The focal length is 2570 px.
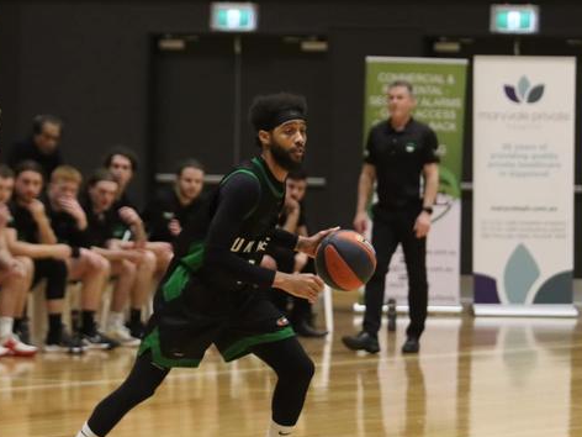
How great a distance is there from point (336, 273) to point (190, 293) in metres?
0.55

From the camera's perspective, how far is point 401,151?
56.8ft

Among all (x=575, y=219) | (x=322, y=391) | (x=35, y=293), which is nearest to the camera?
(x=322, y=391)

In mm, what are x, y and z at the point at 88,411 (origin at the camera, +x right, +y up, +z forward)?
(-995, -946, 12615)

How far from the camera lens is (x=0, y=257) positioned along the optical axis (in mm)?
16606

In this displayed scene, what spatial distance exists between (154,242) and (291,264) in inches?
41.3

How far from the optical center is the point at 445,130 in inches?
938

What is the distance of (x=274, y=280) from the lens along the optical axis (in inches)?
340

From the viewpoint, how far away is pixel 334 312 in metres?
23.8

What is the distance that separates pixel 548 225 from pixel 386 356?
21.9 feet

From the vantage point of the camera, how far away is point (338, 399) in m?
13.4

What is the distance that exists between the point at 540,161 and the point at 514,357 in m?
6.54

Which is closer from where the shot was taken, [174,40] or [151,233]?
[151,233]

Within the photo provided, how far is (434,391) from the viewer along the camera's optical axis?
14063 millimetres

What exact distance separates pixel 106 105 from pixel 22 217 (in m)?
12.0

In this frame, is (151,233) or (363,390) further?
(151,233)

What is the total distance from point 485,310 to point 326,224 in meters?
5.91

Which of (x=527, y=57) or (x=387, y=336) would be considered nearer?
(x=387, y=336)

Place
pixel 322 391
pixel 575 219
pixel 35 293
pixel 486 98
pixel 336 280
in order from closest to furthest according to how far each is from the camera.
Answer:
1. pixel 336 280
2. pixel 322 391
3. pixel 35 293
4. pixel 486 98
5. pixel 575 219

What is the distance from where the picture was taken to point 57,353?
56.8ft

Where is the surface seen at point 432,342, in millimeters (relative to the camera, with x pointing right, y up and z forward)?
(1049, -921, 19136)

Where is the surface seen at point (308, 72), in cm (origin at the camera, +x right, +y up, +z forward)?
(20, 167, 2935)

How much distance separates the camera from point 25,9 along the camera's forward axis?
29.2 metres
